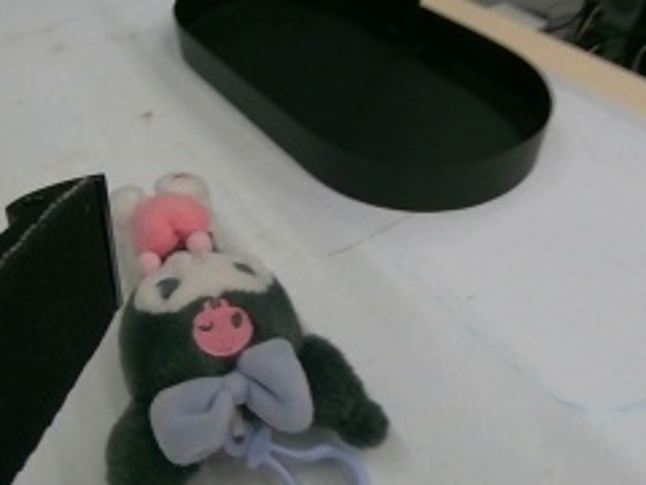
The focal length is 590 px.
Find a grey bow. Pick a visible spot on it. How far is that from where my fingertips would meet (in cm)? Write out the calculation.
Where the fingertips would meet: pixel (377, 205), depth ~ 11.2 cm
Grey bow: pixel (195, 410), depth ~ 17.3 cm
Ahead = object depth - fingertip depth = 17.3 - 11.2 = 6.1 cm
Right of the fingertips ~ -4.9 cm
Down from the fingertips ~ 6.4 cm
Distance = sqrt(ahead**2 + right**2 + down**2) = sqrt(6.1**2 + (-4.9)**2 + 6.4**2) = 10.1 cm
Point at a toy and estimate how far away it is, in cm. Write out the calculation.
Location: (232, 378)
Edges: (125, 371), (353, 371)
Span in the image = 353 - 125 = 228 px
Actual span ~ 7.6 cm
Distance = focal length * actual span / span in the image = 590 * 7.6 / 228 = 19.7 cm
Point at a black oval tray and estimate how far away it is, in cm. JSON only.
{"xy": [399, 103], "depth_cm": 37.6}
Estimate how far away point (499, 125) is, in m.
0.355
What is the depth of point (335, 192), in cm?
31.2
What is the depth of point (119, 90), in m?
0.392
